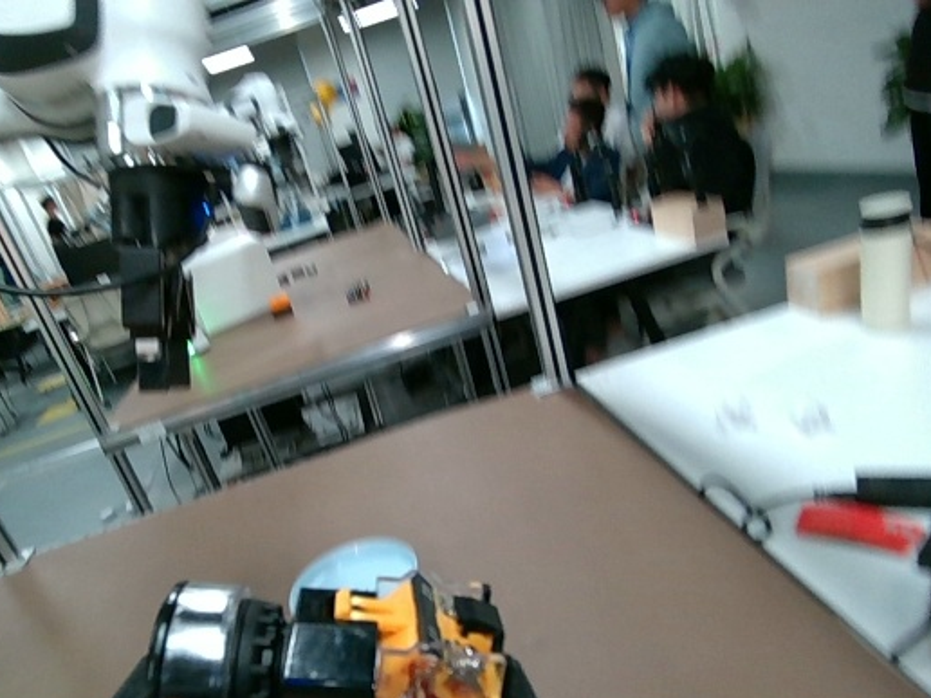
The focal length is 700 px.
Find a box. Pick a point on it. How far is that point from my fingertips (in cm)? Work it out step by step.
Where the fingertips would meet: pixel (337, 690), depth ≈ 16.4 cm
Box: pixel (681, 217), depth ≈ 205.3 cm
Forward = object depth − fingertip depth = 205.3 − 16.4 = 188.9 cm
Right of the fingertips ≈ 89.1 cm
Down from the fingertips ≈ -70.7 cm
Distance = √(forward² + right² + down²) = √(188.9² + 89.1² + (-70.7)²) = 220.5 cm
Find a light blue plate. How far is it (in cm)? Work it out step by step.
Location: (352, 567)
Opposite edges: (295, 582), (415, 555)
Size in pixels = √((415 − 295)² + (582 − 555)²) = 123 px
Real size ≈ 17.4 cm
Distance = focal length × real size ÷ size in pixels = 700 × 17.4 ÷ 123 = 99.0 cm
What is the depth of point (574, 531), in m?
0.941
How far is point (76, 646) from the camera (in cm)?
104.0
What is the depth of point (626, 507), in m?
0.953
